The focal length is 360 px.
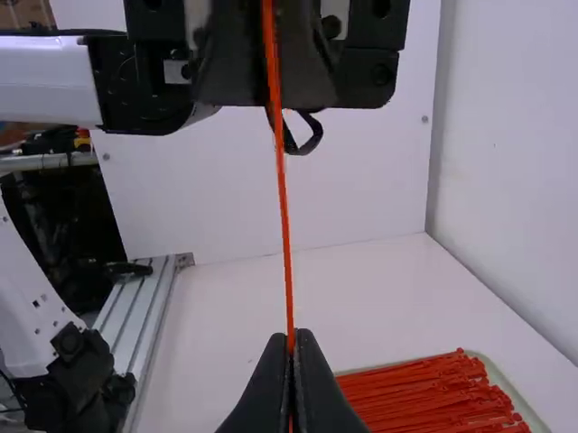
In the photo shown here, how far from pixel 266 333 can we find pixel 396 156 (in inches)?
20.39

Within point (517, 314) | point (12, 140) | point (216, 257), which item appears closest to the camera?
point (517, 314)

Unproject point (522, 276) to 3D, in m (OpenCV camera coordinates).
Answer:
(0.433, 0.104, 0.655)

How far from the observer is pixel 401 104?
2.670ft

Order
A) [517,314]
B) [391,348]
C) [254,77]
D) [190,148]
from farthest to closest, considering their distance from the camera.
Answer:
[190,148]
[517,314]
[391,348]
[254,77]

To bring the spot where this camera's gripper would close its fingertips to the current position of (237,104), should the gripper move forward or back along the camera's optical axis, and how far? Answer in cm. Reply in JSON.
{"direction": "forward", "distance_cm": 2.1}

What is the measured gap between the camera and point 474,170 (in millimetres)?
761

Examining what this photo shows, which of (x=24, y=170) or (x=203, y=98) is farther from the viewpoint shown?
(x=24, y=170)

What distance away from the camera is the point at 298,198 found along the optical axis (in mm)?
861

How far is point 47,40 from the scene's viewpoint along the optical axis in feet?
0.708

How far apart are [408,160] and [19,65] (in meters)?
0.802

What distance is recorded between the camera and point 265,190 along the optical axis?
0.841 m

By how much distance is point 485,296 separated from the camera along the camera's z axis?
0.700 meters

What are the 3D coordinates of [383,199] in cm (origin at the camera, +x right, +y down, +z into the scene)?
(23.8, -5.3, 90.4)

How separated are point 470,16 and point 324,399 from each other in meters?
0.865

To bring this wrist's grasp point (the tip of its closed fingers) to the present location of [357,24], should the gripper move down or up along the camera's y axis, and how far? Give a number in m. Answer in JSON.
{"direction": "up", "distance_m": 0.105}

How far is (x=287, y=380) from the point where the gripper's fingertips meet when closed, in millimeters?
25

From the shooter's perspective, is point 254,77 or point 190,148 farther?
point 190,148

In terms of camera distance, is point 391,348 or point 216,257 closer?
point 391,348

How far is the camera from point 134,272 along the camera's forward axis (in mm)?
788

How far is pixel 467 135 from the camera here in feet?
2.528

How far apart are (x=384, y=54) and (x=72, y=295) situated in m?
2.178

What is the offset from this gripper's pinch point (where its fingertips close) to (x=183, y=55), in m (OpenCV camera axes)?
(-0.042, -0.100, 0.043)

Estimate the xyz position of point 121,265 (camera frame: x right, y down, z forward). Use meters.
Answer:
(-0.377, 0.101, 0.789)

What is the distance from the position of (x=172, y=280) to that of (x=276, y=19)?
78.0 centimetres

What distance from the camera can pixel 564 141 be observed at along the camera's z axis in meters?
0.540

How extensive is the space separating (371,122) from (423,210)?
285mm
